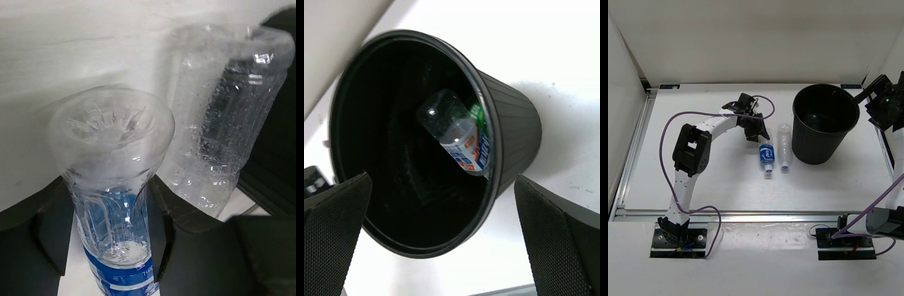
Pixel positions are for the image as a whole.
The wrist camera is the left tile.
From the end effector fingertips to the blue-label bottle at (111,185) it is 12 mm.
